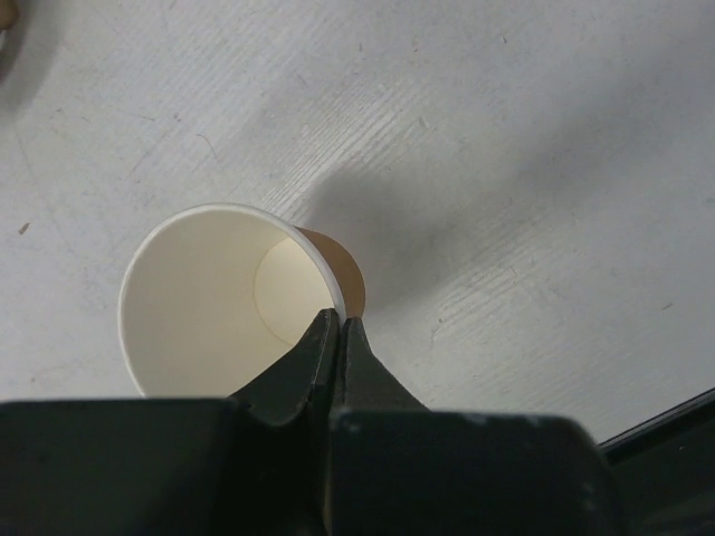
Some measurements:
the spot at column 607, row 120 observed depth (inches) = 8.5
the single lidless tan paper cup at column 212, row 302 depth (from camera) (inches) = 7.6
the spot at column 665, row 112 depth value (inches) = 8.2
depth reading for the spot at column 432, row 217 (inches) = 9.7
